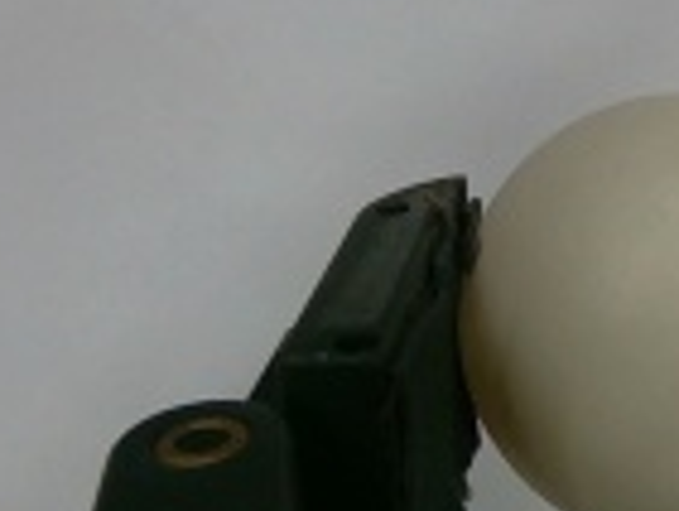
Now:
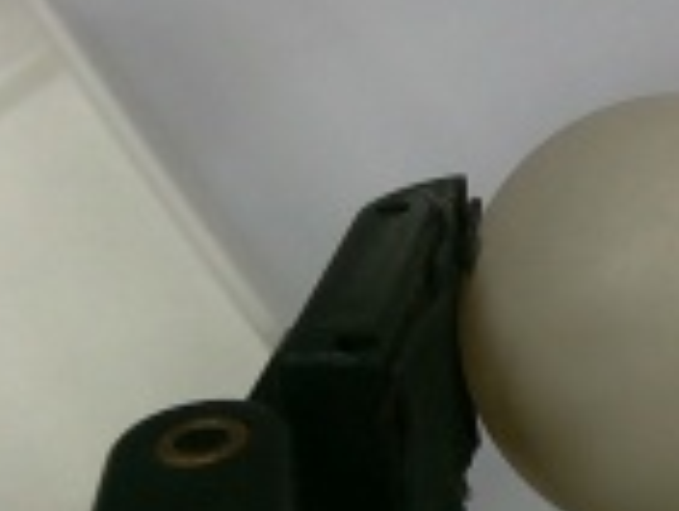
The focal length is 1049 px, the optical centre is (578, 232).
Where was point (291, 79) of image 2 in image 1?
out of view
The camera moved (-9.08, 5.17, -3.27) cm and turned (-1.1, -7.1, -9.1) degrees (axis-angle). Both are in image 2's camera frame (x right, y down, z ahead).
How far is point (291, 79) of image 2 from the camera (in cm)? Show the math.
Match in image 1: out of view, so can't triangulate
Estimated depth: about 26.6 cm
